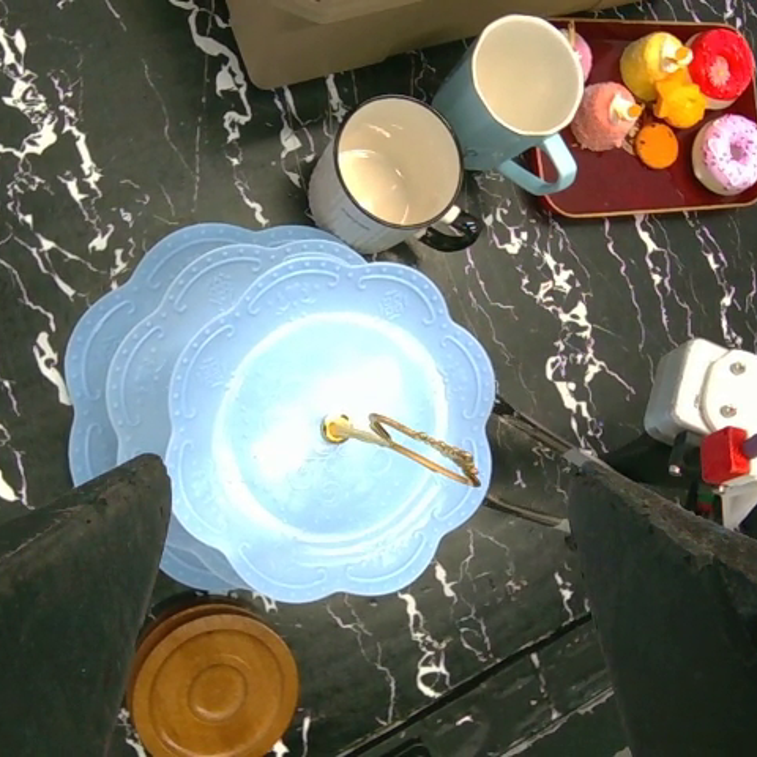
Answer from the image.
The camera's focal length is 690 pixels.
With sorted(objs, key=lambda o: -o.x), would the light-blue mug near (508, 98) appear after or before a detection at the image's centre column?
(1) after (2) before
2
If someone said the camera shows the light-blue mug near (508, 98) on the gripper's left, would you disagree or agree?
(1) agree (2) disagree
2
